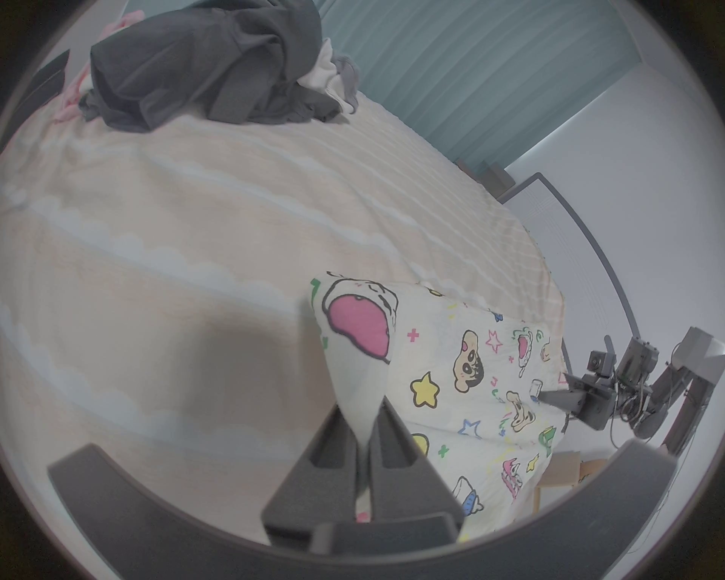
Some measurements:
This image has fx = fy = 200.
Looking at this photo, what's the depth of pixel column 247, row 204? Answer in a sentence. It's roughly 0.122 m from the lens.
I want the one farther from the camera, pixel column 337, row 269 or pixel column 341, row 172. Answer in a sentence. Pixel column 341, row 172 sits farther back.
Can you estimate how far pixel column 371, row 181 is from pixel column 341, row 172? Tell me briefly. roughly 0.048 m
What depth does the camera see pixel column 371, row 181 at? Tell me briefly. Maybe 0.242 m.
